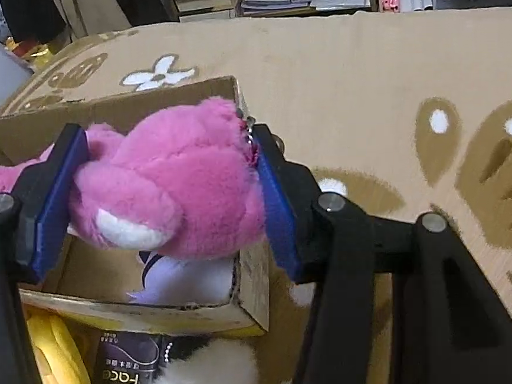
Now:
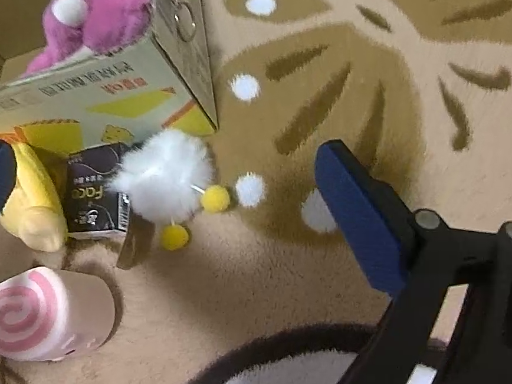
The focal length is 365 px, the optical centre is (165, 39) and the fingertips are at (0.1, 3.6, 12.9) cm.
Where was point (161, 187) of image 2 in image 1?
out of view
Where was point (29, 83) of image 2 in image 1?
[78, 304]
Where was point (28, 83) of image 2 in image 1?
[77, 303]
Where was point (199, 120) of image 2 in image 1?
[252, 330]
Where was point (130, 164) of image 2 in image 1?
[174, 372]
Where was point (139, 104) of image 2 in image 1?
[194, 324]
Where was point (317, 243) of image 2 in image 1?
out of view
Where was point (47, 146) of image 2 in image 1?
[80, 320]
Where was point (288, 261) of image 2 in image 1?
out of view
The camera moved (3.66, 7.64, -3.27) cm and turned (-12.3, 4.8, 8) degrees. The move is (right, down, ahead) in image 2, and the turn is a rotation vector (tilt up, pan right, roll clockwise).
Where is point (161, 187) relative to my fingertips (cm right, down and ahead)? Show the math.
In image 1: out of view, so can't triangulate
Estimated depth ≈ 19.7 cm
Right of the camera ≈ -0.3 cm
Down from the camera ≈ 8.5 cm
Offset = (right, down, depth) - fingertips = (-0.3, 8.5, 19.7) - (0.1, 3.6, 12.9) = (-0.4, 4.9, 6.8) cm
Is that point where the fingertips would close? no
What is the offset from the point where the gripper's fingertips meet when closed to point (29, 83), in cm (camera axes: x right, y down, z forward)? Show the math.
In image 1: (78, 304)
Lens distortion: too large to triangulate
Estimated depth ≈ 19.0 cm
Right of the camera ≈ -7.5 cm
Down from the camera ≈ 2.4 cm
Offset = (right, down, depth) - fingertips = (-7.5, 2.4, 19.0) - (0.1, 3.6, 12.9) = (-7.6, -1.2, 6.1) cm
Is that point where the fingertips would close? no
